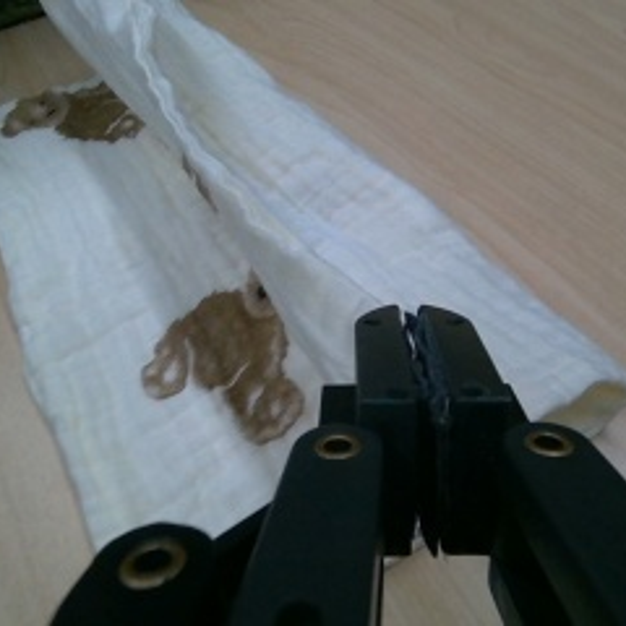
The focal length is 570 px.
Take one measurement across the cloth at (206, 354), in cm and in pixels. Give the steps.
Physical size ≈ 16.2 cm
Opposite edges: (81, 501), (372, 163)
Size in the image = √((372 - 81)² + (501 - 163)²) = 446 px
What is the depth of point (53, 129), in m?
0.280
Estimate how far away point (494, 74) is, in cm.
28.9
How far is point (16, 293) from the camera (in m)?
0.220
